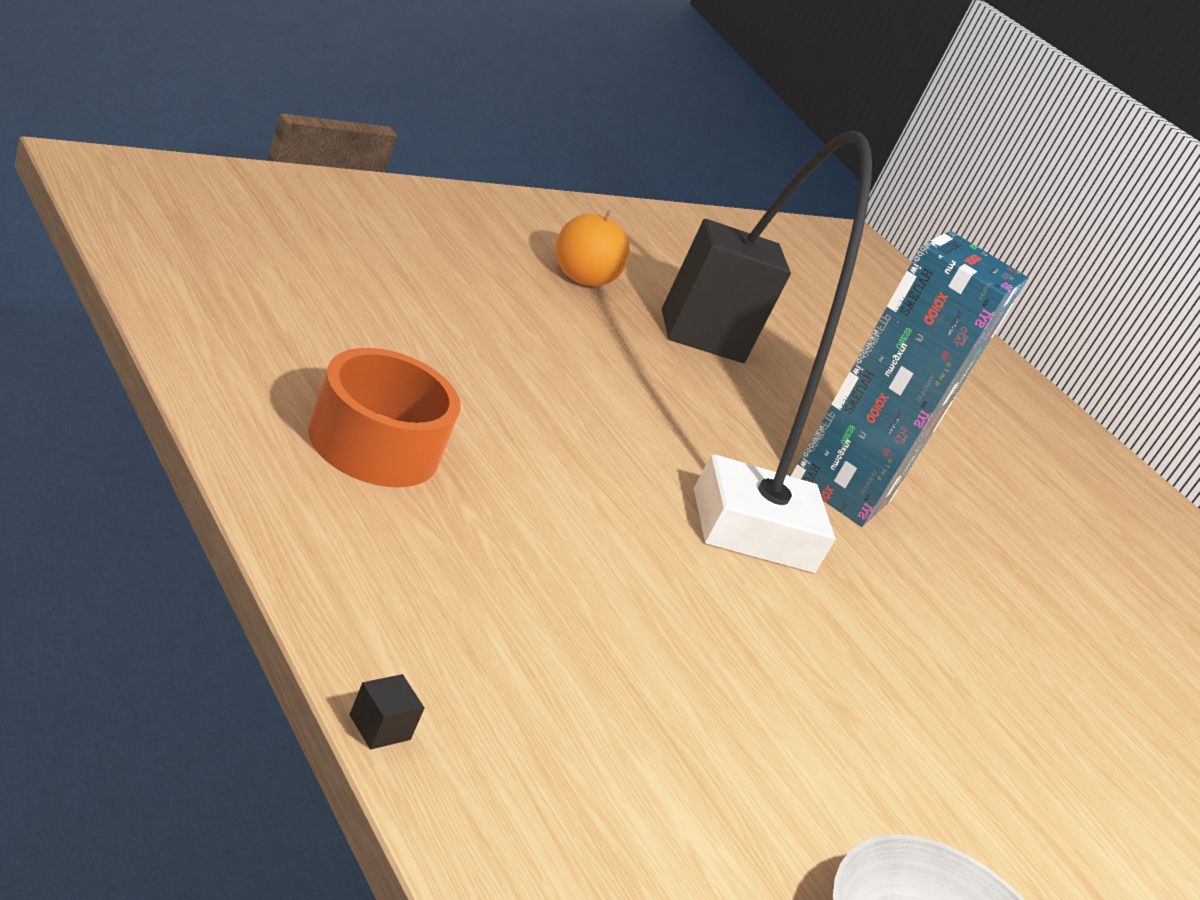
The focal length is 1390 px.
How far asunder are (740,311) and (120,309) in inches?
21.00

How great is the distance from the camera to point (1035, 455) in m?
1.35

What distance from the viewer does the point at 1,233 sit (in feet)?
8.44

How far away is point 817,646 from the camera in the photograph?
959mm

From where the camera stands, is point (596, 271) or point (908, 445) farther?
point (596, 271)

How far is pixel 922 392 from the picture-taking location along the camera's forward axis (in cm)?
105.4

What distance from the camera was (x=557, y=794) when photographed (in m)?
0.76

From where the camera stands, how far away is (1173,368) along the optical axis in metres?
1.42

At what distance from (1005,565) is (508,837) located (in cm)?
58.9

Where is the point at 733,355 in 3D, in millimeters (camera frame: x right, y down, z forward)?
(121, -86, 1266)

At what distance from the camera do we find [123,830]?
1.66 meters

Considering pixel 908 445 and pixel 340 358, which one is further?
pixel 908 445

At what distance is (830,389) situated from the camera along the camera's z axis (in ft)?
4.26

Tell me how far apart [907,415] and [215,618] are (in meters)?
1.24

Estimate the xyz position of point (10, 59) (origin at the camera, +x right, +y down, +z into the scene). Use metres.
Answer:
(-1.331, -0.882, 3.148)

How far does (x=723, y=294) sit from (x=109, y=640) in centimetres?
108.5

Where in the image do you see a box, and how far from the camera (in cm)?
(908, 374), 105.5 cm

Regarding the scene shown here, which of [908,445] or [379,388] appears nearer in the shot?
[379,388]
